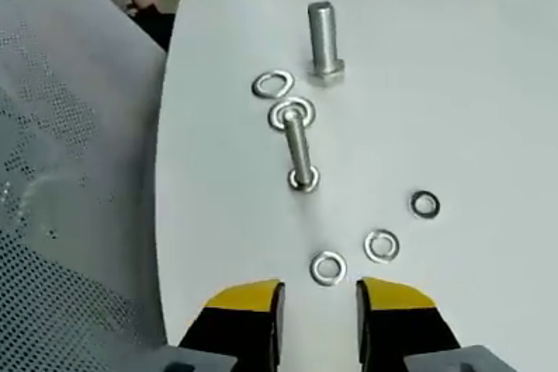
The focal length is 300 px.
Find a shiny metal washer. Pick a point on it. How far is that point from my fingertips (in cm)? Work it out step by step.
Where the fingertips would meet: pixel (332, 269), depth ≈ 12.8 cm
Shiny metal washer: pixel (328, 281), depth ≈ 14.4 cm
Forward = object depth - fingertip depth = 14.4 - 12.8 = 1.6 cm
Right of the fingertips ≈ -0.1 cm
Down from the fingertips ≈ 1.4 cm
Total distance = sqrt(forward^2 + right^2 + down^2) = sqrt(1.6^2 + (-0.1)^2 + 1.4^2) = 2.1 cm
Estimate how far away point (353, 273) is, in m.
0.146
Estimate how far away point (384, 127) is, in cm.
20.5
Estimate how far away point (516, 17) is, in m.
0.307
